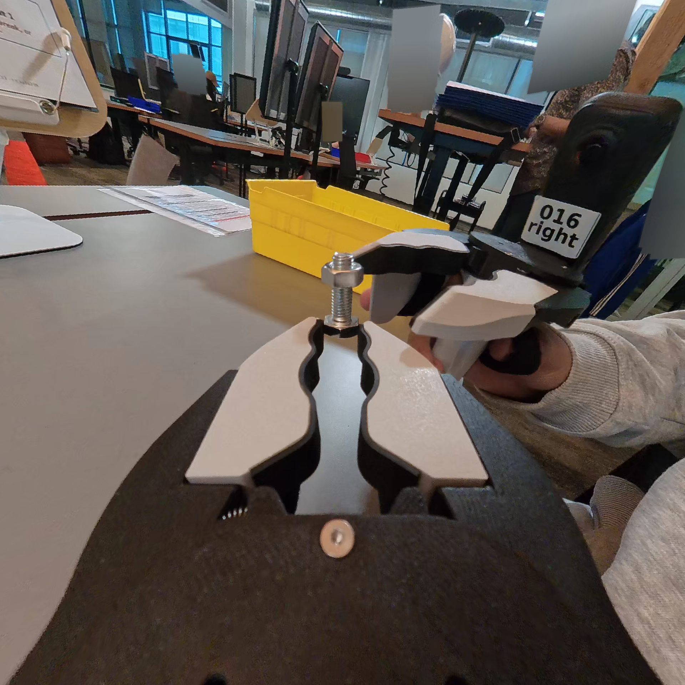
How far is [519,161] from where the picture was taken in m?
1.582

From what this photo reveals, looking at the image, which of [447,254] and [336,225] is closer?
[447,254]

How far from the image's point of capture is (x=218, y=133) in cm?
241.8

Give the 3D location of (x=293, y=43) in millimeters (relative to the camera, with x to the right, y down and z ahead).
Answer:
(-161, -976, 937)

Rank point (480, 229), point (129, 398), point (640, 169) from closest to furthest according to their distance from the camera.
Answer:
point (640, 169)
point (129, 398)
point (480, 229)

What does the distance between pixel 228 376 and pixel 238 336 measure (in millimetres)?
204

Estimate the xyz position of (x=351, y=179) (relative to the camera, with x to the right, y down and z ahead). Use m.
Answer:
(0.109, -1.949, 3.432)

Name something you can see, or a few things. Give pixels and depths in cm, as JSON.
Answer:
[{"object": "silver threaded steel bolt", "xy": [341, 296], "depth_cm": 12.9}, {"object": "hexagonal steel nut", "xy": [341, 273], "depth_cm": 12.2}]

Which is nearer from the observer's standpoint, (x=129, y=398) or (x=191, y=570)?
(x=191, y=570)

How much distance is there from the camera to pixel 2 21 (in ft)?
0.841

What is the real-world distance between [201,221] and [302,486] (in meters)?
0.537

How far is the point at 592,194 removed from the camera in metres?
0.162

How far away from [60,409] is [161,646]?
8.39 inches

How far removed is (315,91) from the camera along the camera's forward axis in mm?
1211

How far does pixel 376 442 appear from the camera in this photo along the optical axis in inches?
2.81

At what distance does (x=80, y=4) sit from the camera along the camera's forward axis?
4.220 metres

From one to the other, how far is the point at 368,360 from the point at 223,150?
2.599m

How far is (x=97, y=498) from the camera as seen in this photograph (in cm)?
15.0
